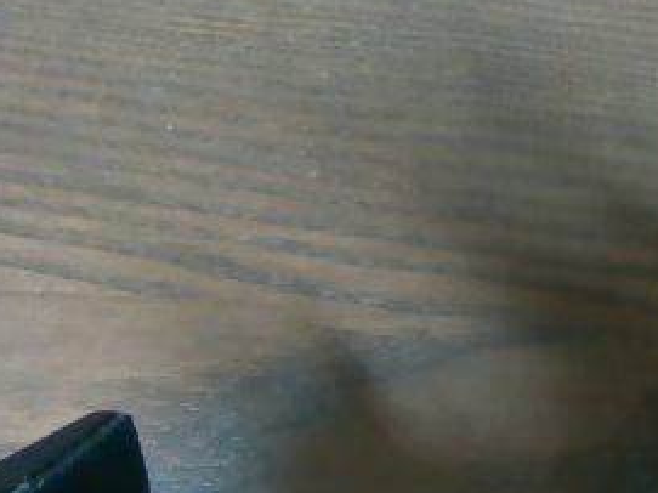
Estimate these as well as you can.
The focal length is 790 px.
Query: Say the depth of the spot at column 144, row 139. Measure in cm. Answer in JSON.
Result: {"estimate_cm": 21.3}
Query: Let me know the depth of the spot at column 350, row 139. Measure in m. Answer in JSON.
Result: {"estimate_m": 0.207}
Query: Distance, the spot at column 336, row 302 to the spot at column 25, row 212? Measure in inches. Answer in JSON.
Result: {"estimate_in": 3.1}
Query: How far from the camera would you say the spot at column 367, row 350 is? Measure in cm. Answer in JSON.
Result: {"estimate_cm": 18.5}
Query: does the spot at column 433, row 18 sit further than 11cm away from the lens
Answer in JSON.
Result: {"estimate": true}
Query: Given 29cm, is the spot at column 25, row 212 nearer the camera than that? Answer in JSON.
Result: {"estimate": true}
